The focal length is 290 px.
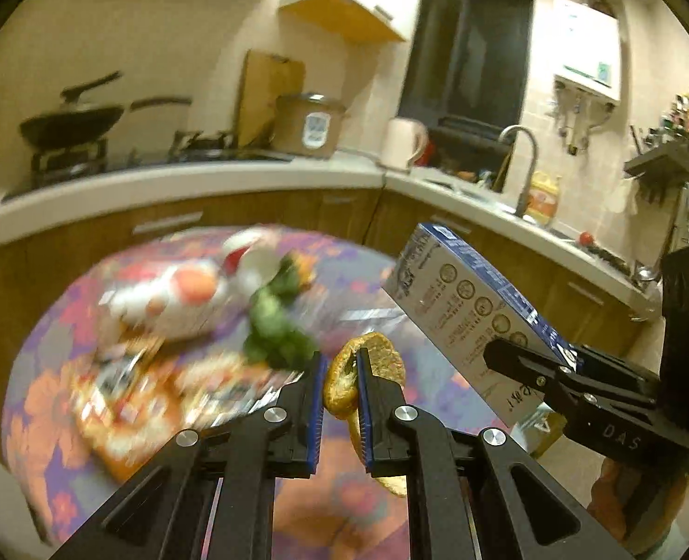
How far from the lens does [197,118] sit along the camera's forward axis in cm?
86.7

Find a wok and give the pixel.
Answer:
[68, 125]

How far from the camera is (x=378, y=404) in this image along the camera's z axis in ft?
0.274

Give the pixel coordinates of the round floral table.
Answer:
(54, 353)

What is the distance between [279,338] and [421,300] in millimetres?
123

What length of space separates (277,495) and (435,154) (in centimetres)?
163.4

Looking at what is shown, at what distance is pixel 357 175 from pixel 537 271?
2.069 ft

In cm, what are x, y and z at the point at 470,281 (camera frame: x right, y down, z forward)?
(7.2, 0.0, 15.4)

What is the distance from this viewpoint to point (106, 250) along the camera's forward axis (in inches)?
14.77

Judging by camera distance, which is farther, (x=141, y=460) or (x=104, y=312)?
(x=104, y=312)

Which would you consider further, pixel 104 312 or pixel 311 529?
pixel 104 312

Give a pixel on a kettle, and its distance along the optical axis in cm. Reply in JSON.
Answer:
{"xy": [402, 144], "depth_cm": 109.0}

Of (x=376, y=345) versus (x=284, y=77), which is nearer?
(x=376, y=345)

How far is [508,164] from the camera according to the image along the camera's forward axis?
1.162 meters

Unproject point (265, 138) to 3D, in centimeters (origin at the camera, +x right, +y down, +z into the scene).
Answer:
(-30.7, -55.8, 99.9)

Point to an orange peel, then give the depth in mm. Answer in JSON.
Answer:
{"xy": [343, 390], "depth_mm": 108}

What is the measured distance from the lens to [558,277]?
692mm

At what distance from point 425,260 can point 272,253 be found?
21.9 centimetres

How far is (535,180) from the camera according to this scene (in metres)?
1.030

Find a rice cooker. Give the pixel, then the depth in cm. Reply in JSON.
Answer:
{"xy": [310, 125], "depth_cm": 89.0}

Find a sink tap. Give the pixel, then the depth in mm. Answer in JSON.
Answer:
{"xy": [525, 194], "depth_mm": 1009}

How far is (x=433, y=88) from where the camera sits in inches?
52.81

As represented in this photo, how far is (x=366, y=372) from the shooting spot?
0.101 m
